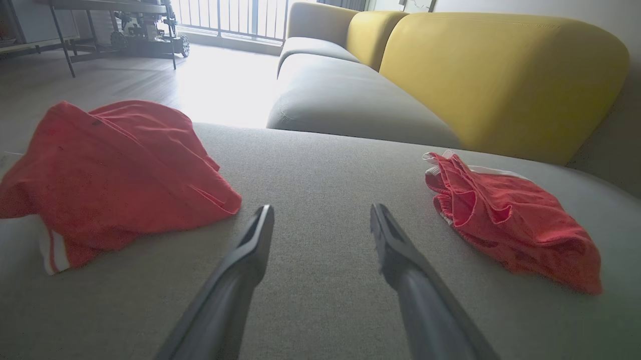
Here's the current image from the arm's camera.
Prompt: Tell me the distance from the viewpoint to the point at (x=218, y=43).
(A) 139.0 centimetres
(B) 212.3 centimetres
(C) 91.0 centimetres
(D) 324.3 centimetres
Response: (D)

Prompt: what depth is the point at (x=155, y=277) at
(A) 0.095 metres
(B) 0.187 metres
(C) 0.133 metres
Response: (B)

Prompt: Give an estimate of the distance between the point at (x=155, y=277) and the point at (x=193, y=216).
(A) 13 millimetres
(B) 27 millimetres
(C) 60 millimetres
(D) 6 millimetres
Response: (C)

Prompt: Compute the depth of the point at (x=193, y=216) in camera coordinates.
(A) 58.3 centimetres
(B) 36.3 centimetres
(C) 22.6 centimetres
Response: (C)

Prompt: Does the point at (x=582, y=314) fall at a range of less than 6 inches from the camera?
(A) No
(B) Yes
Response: (A)

